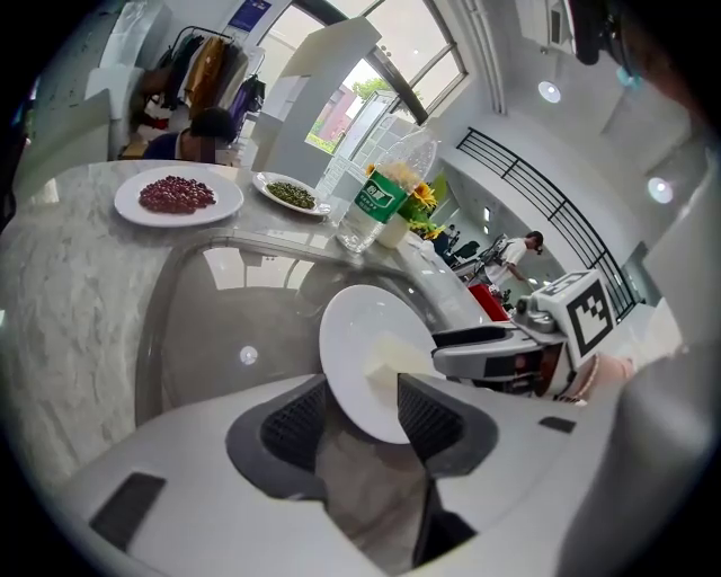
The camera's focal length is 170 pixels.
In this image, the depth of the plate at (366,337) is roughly 6 inches.
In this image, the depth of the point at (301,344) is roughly 5 inches.
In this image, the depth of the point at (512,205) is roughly 113 inches.
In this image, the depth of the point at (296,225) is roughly 9 inches.
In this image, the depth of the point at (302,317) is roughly 5 inches.
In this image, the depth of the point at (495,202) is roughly 128 inches.
